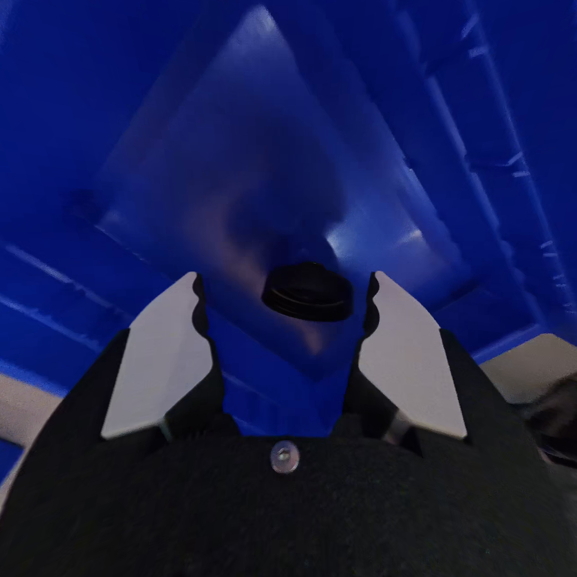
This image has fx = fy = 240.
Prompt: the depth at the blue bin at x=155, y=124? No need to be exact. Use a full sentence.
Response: The blue bin at x=155, y=124 appears at a camera distance of 0.14 metres.

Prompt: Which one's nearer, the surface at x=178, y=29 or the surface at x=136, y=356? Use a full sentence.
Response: Of the surface at x=178, y=29 and the surface at x=136, y=356, the camera is closer to the surface at x=136, y=356.

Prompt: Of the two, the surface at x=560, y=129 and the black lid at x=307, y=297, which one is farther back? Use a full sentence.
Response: Of the pair the surface at x=560, y=129 and the black lid at x=307, y=297, the one farther out is the black lid at x=307, y=297.

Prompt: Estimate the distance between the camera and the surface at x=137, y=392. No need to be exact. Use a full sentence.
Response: The distance from the camera to the surface at x=137, y=392 is 0.07 metres.

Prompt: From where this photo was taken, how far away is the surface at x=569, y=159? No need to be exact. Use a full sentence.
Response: Measured from the camera, the surface at x=569, y=159 is 0.08 metres away.

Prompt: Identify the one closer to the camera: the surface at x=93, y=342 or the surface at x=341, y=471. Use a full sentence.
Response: Measured from the camera, the closer of the surface at x=93, y=342 and the surface at x=341, y=471 is the surface at x=341, y=471.

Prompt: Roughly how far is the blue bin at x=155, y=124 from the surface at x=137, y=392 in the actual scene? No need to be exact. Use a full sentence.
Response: The distance separating the blue bin at x=155, y=124 and the surface at x=137, y=392 is roughly 0.15 metres.

